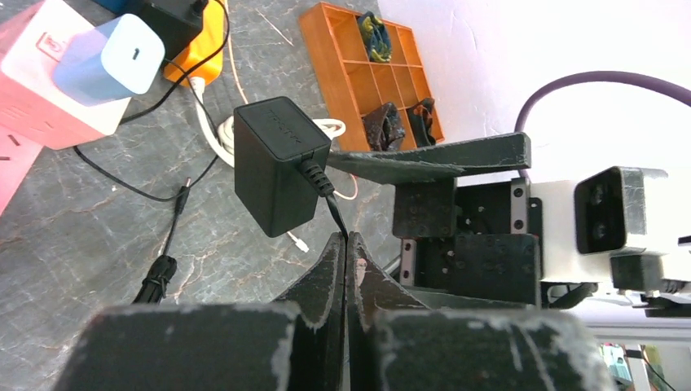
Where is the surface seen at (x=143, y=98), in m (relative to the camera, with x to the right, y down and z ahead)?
(-0.190, -0.090, 0.320)

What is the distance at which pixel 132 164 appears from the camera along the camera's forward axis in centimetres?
30.2

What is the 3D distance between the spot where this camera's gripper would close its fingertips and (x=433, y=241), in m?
0.120

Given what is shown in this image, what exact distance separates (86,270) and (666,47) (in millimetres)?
846

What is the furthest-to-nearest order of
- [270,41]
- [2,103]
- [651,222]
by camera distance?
[270,41], [2,103], [651,222]

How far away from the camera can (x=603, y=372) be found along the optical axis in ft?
0.103

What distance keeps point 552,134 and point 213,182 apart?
648 millimetres

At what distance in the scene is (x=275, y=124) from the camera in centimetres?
13.9

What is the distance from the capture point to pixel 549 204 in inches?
8.25

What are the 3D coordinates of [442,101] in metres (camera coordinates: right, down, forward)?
(0.208, -0.216, 0.796)

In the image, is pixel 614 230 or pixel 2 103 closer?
pixel 614 230

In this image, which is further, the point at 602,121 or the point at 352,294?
the point at 602,121

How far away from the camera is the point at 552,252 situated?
0.665ft

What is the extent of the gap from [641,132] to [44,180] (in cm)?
83.6

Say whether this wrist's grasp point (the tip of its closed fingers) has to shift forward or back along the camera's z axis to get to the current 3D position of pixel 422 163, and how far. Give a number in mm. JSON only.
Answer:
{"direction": "forward", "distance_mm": 64}

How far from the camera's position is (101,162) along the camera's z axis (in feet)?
0.928

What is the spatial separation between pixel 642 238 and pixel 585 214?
1.36 inches

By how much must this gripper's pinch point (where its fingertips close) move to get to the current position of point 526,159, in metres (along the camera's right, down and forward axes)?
(0.102, -0.040, 0.051)

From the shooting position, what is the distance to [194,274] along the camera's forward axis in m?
0.326

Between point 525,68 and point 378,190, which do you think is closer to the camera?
point 378,190

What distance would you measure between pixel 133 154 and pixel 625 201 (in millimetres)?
349

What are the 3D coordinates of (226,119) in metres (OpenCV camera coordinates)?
(-0.138, -0.086, 0.389)

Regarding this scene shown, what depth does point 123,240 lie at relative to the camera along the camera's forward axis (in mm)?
285

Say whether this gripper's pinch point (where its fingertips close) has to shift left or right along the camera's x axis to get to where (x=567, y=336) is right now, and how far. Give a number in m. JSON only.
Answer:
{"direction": "right", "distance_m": 0.022}

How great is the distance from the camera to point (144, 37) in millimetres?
196

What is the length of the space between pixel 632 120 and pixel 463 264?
62.4 cm

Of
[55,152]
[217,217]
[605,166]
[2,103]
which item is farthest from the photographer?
[605,166]
